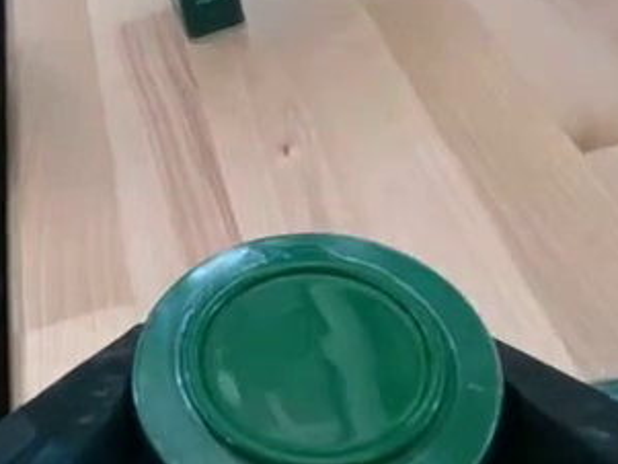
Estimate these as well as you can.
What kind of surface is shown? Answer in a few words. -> light wooden surface
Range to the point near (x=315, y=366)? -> approximately 7.7 cm
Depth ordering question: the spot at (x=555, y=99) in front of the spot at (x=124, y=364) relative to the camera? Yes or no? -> no
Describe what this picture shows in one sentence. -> A shiny, round green object sits between dark gripper fingers above a light wooden surface, with part of a small dark green object at the top edge.
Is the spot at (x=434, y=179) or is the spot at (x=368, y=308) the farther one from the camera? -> the spot at (x=434, y=179)
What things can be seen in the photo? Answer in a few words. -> round green object, dark gripper fingers, small dark green object
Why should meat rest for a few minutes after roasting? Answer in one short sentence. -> Resting helps the meat keep its juices when it is cut.
